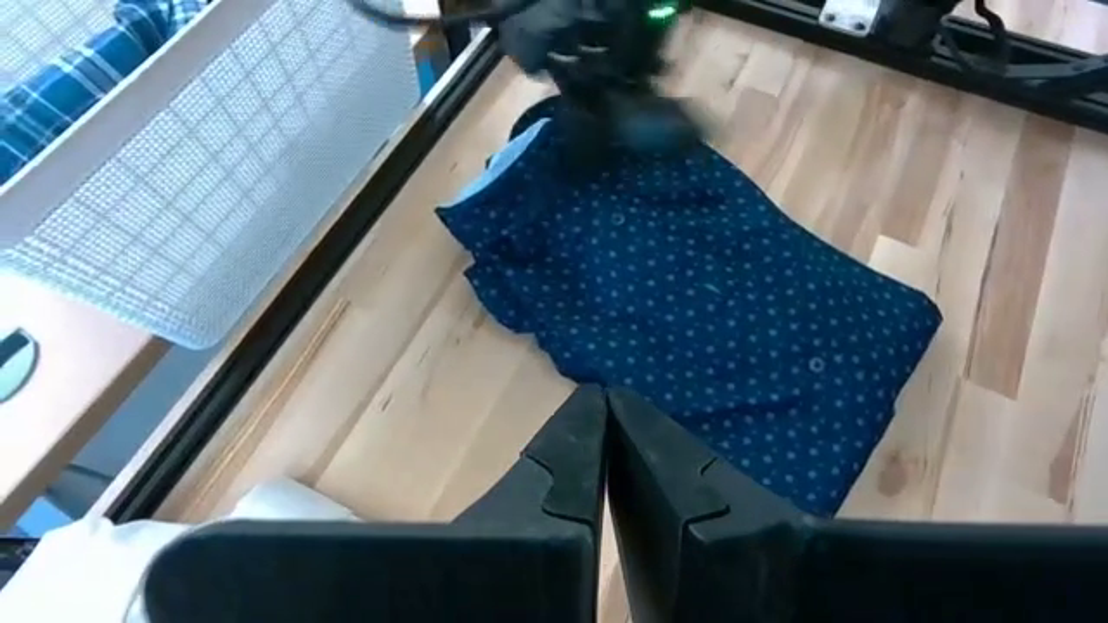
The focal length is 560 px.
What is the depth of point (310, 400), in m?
0.445
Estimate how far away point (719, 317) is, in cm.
44.3
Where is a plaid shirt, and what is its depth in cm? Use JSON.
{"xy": [56, 96], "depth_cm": 38.4}
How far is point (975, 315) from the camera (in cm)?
45.2
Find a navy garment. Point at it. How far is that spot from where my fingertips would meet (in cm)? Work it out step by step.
Where the fingertips would meet: at (610, 414), depth ≈ 11.0 cm
Navy garment: at (682, 296), depth ≈ 45.1 cm
Forward = object depth - fingertip depth = 45.1 - 11.0 = 34.1 cm
Right of the fingertips ≈ 9.0 cm
Down from the fingertips ≈ -3.5 cm
Straight-line distance = sqrt(forward^2 + right^2 + down^2) = sqrt(34.1^2 + 9.0^2 + (-3.5)^2) = 35.4 cm
